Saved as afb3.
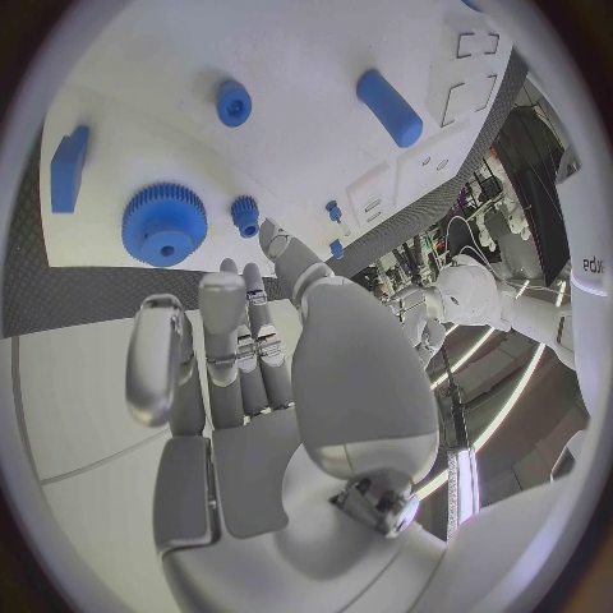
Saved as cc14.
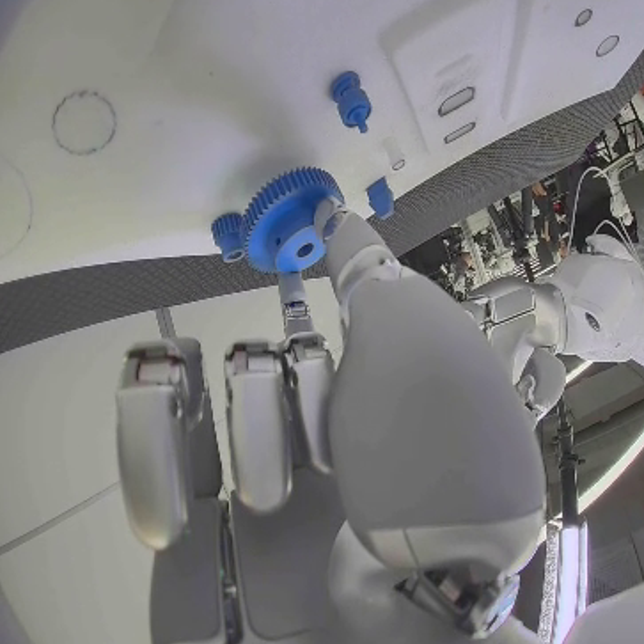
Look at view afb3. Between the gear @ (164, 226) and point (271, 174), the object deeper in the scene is point (271, 174).
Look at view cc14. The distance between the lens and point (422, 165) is 18.8 cm.
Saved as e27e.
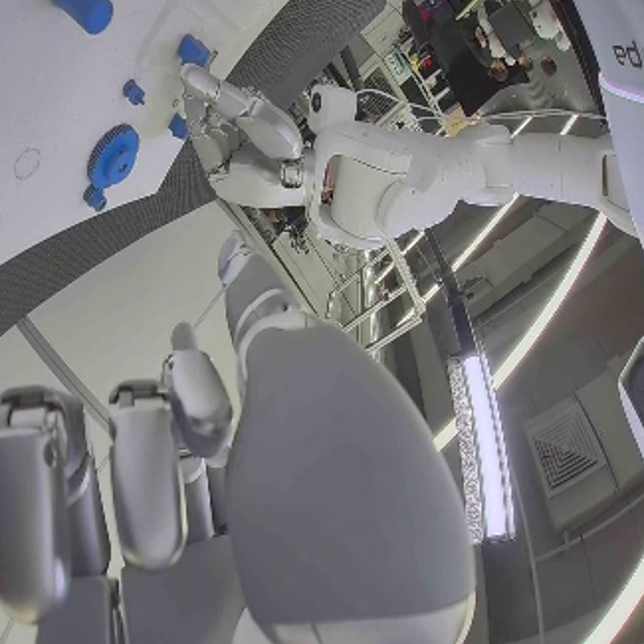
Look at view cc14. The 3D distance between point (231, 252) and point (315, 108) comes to 9.0 cm.
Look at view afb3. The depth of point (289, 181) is 13.3 cm.
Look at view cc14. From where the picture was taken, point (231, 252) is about 15.4 cm away.
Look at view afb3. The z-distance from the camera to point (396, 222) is 35.9 cm.
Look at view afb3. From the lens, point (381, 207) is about 23.6 cm away.
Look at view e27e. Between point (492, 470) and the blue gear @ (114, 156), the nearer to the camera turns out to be the blue gear @ (114, 156).
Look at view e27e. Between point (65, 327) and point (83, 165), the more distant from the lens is point (65, 327).
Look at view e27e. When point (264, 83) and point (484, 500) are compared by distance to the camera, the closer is point (264, 83).
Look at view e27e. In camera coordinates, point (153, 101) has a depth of 21.4 cm.
